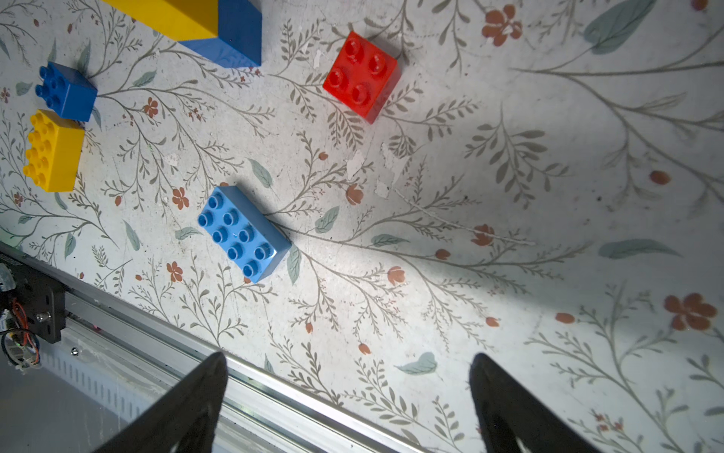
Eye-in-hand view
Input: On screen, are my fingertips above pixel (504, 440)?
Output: Yes.
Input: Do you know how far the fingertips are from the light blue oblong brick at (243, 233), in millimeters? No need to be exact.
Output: Estimated at 118 millimetres.
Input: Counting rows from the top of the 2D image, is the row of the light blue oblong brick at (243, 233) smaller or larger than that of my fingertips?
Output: The row number is smaller for the light blue oblong brick at (243, 233).
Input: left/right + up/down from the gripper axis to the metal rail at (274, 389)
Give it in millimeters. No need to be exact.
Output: Roughly 65 millimetres left and 123 millimetres down.
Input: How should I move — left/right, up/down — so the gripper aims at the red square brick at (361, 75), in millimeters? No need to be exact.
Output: Translate 4 millimetres right and 92 millimetres up.
